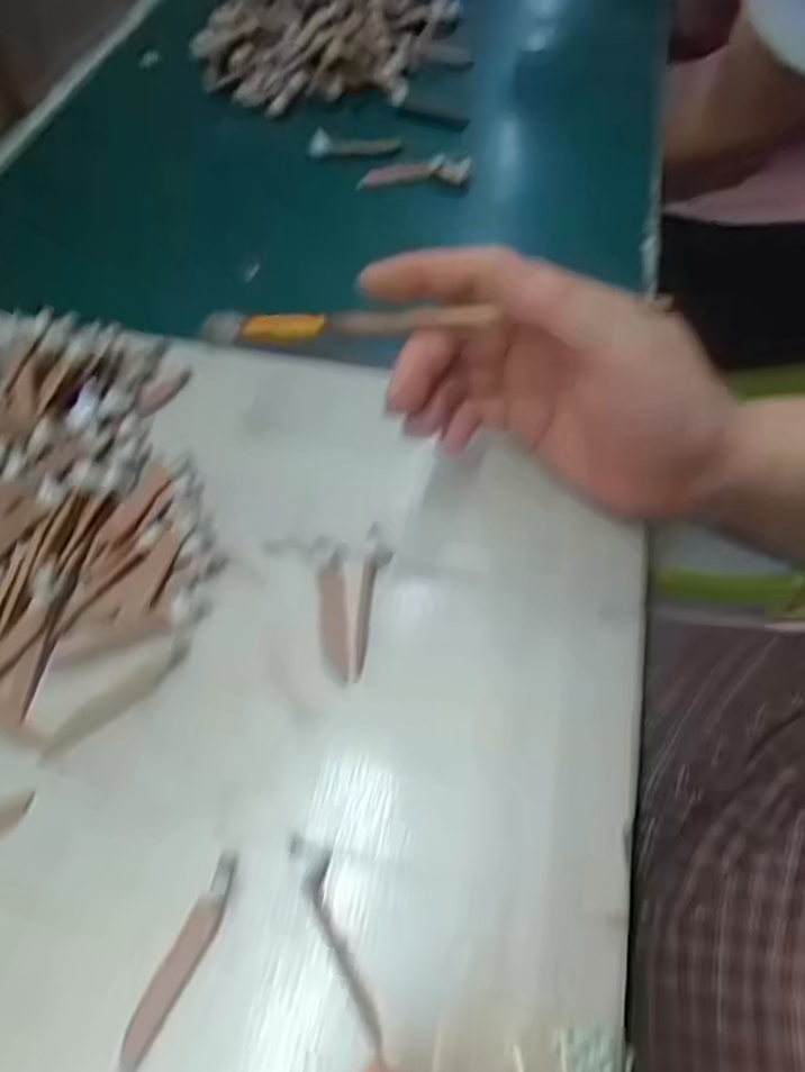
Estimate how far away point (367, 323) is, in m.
0.274
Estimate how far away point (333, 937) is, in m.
0.213
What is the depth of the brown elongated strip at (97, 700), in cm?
26.1
